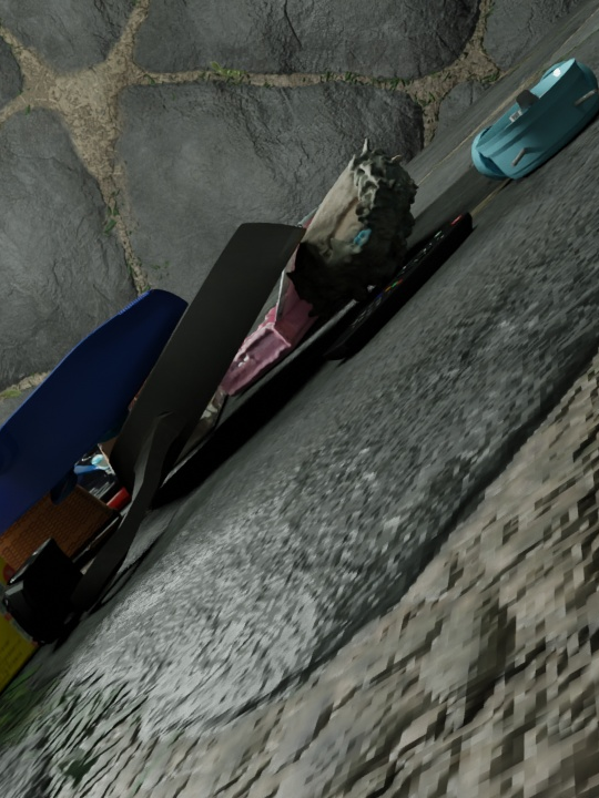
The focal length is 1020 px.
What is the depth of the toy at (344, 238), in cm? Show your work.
Endpoints: (400, 157), (303, 300)
Physical span ≈ 13.1 cm
Span in pixels = √((400 − 303)² + (300 − 157)²) = 173 px
Distance from the camera = focal length × physical span ÷ span in pixels = 1020 × 13.1 ÷ 173 = 77.2 cm
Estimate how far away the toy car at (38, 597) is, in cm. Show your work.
Endpoints: (19, 625), (77, 567)
Physical span ≈ 4.7 cm
Span in pixels = √((77 − 19)² + (625 − 567)²) = 82 px
Distance from the camera = focal length × physical span ÷ span in pixels = 1020 × 4.7 ÷ 82 = 58.5 cm
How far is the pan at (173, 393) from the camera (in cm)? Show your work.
Endpoints: (283, 223), (72, 603)
Physical span ≈ 28.9 cm
Span in pixels = √((283 − 72)² + (603 − 223)²) = 435 px
Distance from the camera = focal length × physical span ÷ span in pixels = 1020 × 28.9 ÷ 435 = 67.8 cm
